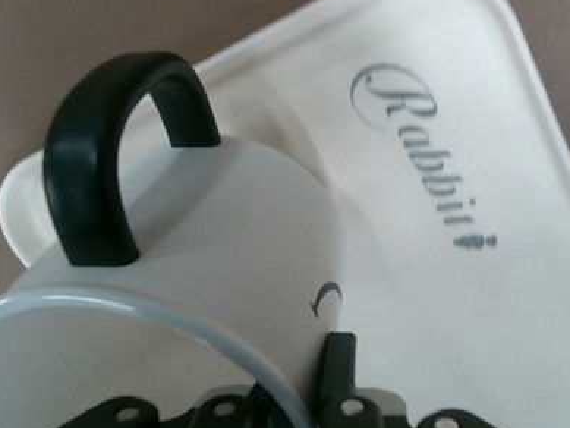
Please verify whether the lens is less than 4 inches from the point at column 311, row 137.
no
In this picture, how far from the camera is the point at column 32, row 78? No need to be exact. Write numbers in words.
nine inches
The point at column 32, row 78 from the point at column 311, row 137, distance? No need to be exact. Write numbers in words.
four inches
How far is the point at column 142, row 142 from me, looking through this camera? No need to be exact. Write numbers in words.
nine inches
The point at column 274, row 119 — depth? No need to be exact. Write numbers in words.
eight inches
